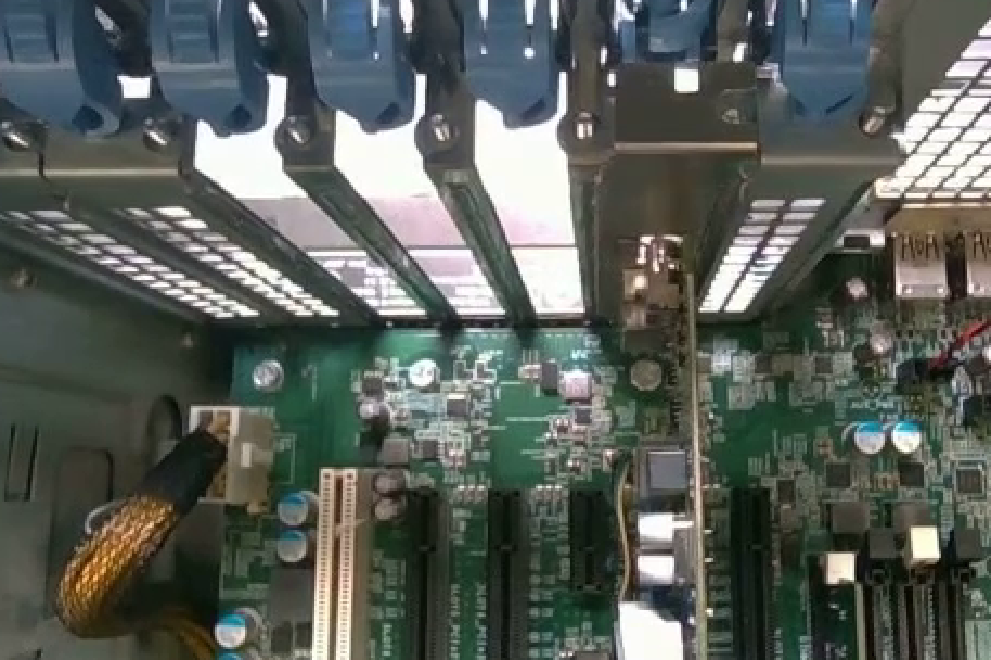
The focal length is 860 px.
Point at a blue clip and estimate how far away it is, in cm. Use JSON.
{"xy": [363, 72], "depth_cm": 11.0}
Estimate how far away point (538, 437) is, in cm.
22.3
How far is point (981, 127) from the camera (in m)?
0.16
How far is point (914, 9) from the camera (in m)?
0.12
